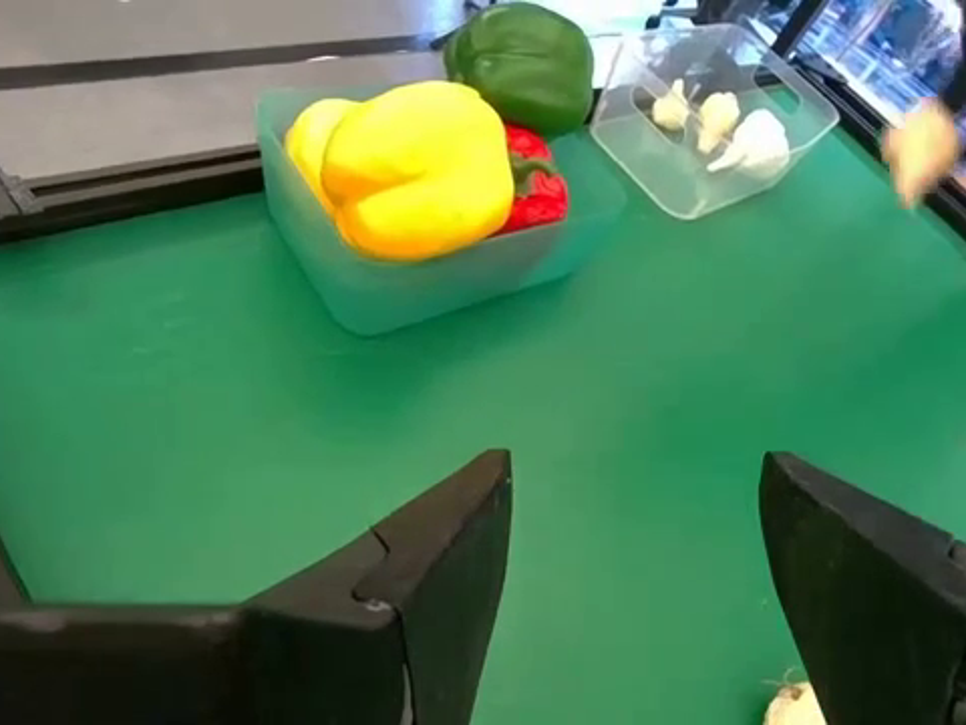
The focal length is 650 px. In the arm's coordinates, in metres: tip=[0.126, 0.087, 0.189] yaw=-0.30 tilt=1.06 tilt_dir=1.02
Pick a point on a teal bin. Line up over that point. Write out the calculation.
Teal bin: pixel (383, 295)
Spot straight below the gripper: (379, 708)
Error right in the image ≈ -0.036 m
Error up in the image ≈ 0.176 m
Image right, in the arm's axes = (cos(yaw), sin(yaw)) = (cos(-0.30), sin(-0.30)) = (0.955, -0.296)
Image up, in the arm's axes = (-sin(yaw), cos(yaw)) = (0.296, 0.955)
Move = error right × image right + error up × image up = -0.036 × (0.955, -0.296) + 0.176 × (0.296, 0.955) = (0.018, 0.179) m
Goal = tip + move = (0.126, 0.087) + (0.018, 0.179) = (0.144, 0.266) m
Distance to move = √(0.018² + 0.179²) = 0.180 m
Lined up already (within 0.02 m)? 0.180 ≥ 0.02, so no
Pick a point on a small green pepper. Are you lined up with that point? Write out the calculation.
Small green pepper: pixel (518, 53)
Spot straight below the gripper: (379, 708)
Error right in the image ≈ 0.001 m
Error up in the image ≈ 0.307 m
Image right, in the arm's axes = (cos(yaw), sin(yaw)) = (cos(-0.30), sin(-0.30)) = (0.955, -0.296)
Image up, in the arm's axes = (-sin(yaw), cos(yaw)) = (0.296, 0.955)
Move = error right × image right + error up × image up = 0.001 × (0.955, -0.296) + 0.307 × (0.296, 0.955) = (0.092, 0.293) m
Goal = tip + move = (0.126, 0.087) + (0.092, 0.293) = (0.218, 0.380) m
Distance to move = √(0.092² + 0.293²) = 0.307 m
Lined up (within 0.02 m)? 0.307 ≥ 0.02, so no
